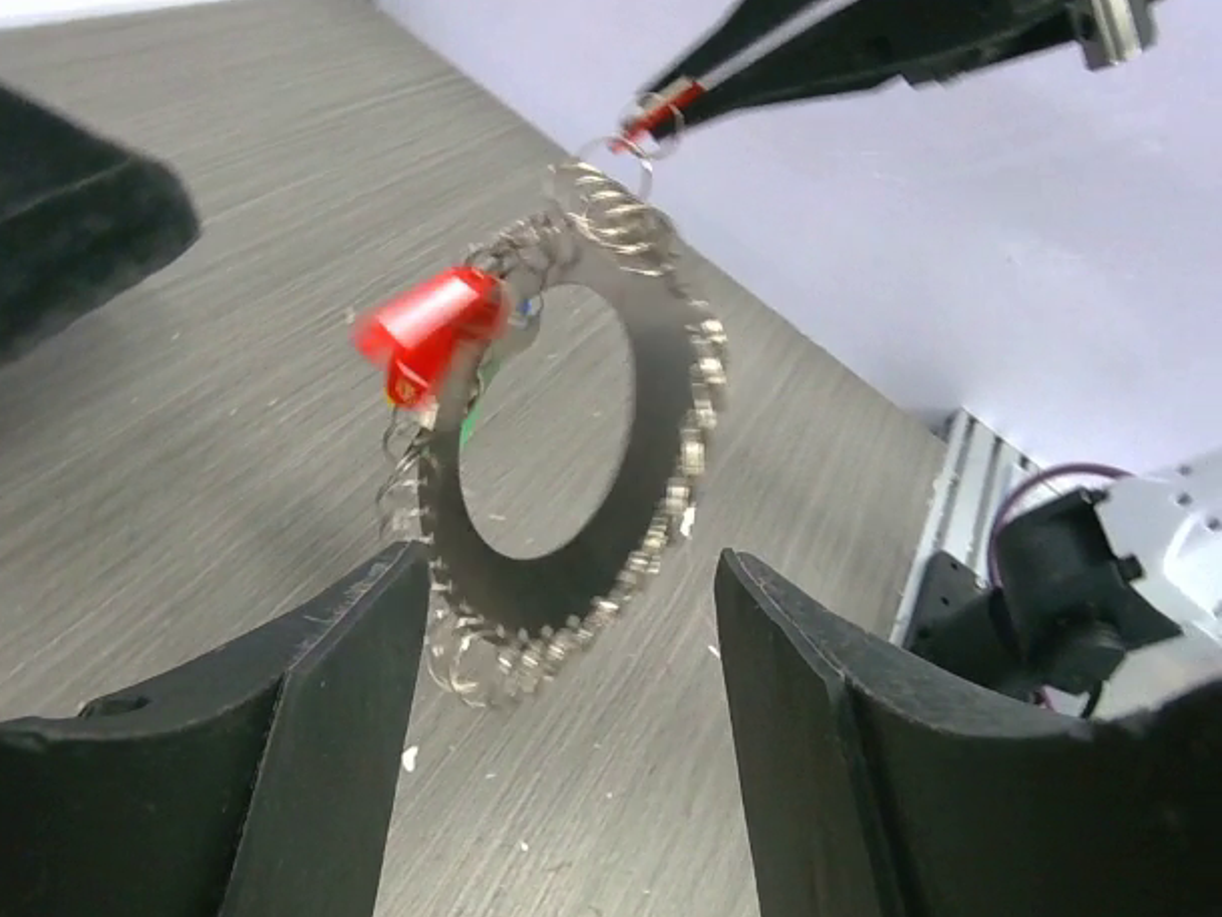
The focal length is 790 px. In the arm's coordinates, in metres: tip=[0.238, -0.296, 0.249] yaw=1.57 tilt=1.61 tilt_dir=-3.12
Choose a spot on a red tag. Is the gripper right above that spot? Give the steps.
Red tag: pixel (412, 338)
Going straight down, the gripper lands at: (354, 877)
Offset right in the image ≈ -0.036 m (measured in the arm's xy plane; from this camera angle, the point appears right of the landing spot)
Offset up in the image ≈ 0.108 m
Image right, in the arm's axes = (cos(yaw), sin(yaw)) = (cos(1.57), sin(1.57)) = (0.001, 1.000)
Image up, in the arm's axes = (-sin(yaw), cos(yaw)) = (-1.000, 0.001)
Move = offset right × image right + offset up × image up = -0.036 × (0.001, 1.000) + 0.108 × (-1.000, 0.001) = (-0.108, -0.036) m
Goal = tip + move = (0.238, -0.296) + (-0.108, -0.036) = (0.130, -0.332) m
Distance to move = √((-0.108)² + (-0.036)²) = 0.114 m
Lined up (within 0.02 m)? 0.114 ≥ 0.02, so no
